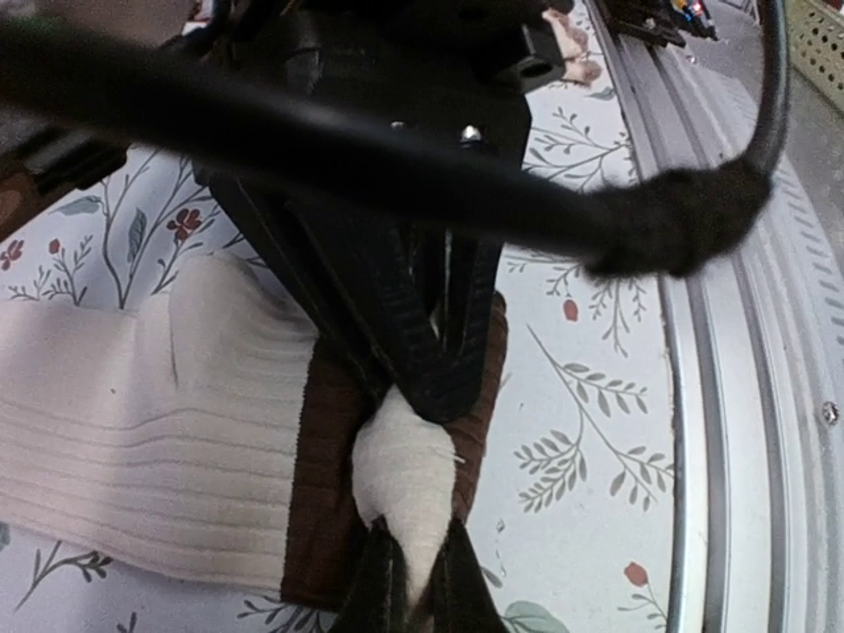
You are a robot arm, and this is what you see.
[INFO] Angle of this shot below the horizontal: 60°
